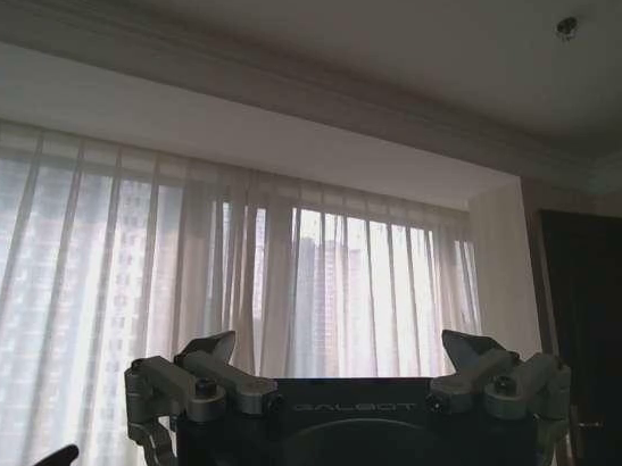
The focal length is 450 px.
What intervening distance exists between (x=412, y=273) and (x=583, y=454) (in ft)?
4.747

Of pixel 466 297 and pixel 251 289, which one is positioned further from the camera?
pixel 466 297

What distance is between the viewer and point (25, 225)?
2.187m

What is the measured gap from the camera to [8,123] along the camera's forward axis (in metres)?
2.262

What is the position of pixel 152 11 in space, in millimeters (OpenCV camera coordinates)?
(-599, -840, 1702)

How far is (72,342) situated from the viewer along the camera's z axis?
2.150m

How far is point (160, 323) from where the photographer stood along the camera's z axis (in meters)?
2.347

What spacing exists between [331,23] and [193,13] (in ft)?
1.728

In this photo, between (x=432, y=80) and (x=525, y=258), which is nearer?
(x=432, y=80)

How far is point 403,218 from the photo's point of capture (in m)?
3.269

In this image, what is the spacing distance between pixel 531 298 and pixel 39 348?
8.109ft

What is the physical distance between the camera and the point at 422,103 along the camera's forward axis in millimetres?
2240

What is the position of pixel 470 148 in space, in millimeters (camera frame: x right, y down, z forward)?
(856, -456, 2395)

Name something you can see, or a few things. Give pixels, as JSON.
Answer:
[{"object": "curtained window", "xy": [180, 300]}]

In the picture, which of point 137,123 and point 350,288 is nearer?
point 137,123

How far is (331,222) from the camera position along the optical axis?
2995 millimetres

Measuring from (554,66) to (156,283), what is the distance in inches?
86.22

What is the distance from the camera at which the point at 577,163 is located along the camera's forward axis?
2791 mm
